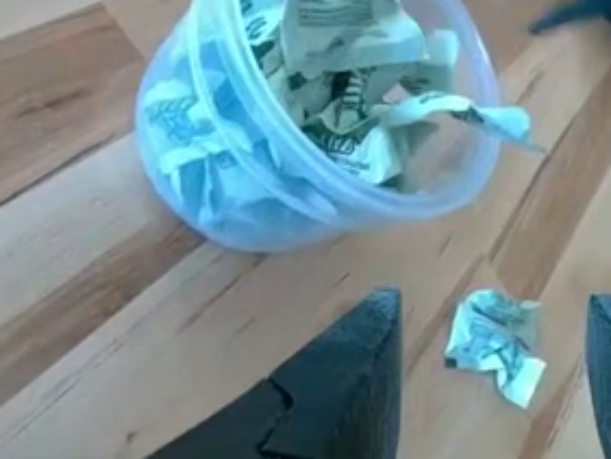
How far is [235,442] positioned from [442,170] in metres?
0.15

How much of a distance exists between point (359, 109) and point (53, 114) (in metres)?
0.10

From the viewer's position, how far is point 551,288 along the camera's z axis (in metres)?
0.37

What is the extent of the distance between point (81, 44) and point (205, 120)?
0.257ft

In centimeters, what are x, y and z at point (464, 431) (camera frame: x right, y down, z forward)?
(6.8, 8.7, 29.8)

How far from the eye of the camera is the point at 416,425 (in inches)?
11.22

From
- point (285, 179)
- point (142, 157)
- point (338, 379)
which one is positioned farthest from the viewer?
point (142, 157)

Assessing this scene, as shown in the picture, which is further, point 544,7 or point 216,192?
point 544,7

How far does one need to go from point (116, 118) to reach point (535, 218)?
231mm

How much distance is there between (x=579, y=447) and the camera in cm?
34.0

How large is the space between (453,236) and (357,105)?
0.482 feet

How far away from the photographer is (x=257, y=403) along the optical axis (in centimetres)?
7.4

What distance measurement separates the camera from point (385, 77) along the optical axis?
0.21 meters

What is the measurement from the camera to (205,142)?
8.15 inches

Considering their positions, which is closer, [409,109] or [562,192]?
[409,109]

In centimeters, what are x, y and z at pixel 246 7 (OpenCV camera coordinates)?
(-1.5, -5.9, 19.1)

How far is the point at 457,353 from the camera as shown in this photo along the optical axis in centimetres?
30.5

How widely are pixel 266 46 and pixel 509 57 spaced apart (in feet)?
0.88

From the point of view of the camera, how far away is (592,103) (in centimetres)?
46.5

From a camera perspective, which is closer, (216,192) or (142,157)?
(216,192)

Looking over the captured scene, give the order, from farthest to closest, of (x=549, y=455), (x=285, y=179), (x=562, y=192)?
(x=562, y=192) → (x=549, y=455) → (x=285, y=179)

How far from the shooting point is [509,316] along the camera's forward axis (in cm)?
32.4

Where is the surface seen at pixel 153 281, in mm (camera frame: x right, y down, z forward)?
(-47, 17, 241)
